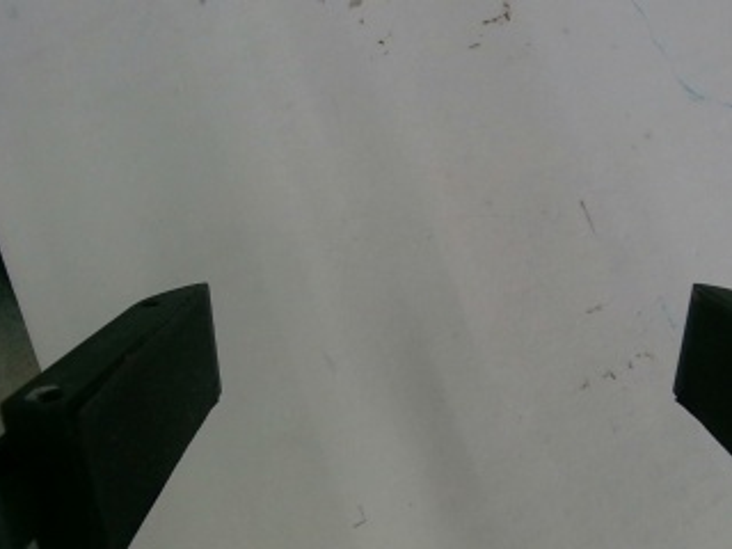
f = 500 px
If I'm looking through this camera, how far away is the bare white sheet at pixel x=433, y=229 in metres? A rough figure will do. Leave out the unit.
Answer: 0.21
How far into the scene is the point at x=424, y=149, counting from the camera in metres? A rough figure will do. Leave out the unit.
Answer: 0.21
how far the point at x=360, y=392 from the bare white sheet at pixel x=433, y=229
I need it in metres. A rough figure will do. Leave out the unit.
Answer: 0.07
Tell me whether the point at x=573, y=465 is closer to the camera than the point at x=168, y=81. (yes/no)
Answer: Yes.
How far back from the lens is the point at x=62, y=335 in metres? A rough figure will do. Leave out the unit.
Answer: 0.21
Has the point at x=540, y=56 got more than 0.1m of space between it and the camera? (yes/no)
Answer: Yes.
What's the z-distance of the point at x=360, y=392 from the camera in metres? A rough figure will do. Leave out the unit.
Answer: 0.20
